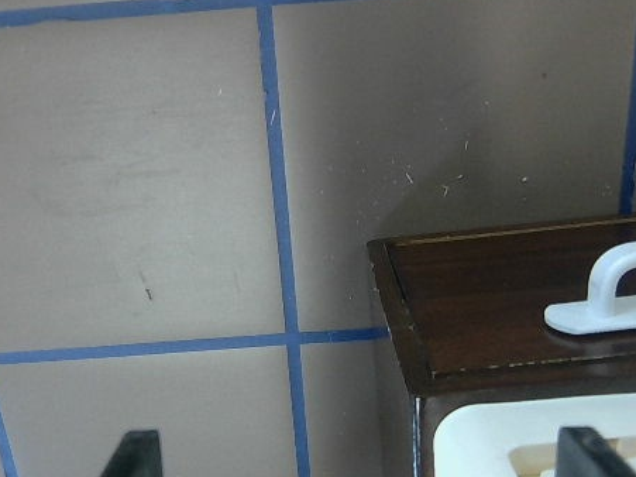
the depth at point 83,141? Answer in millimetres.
441
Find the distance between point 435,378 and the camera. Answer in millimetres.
280
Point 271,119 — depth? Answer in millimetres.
439
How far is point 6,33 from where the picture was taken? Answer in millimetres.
421
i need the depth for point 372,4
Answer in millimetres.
422
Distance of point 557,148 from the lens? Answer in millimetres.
449
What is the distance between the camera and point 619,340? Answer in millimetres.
293
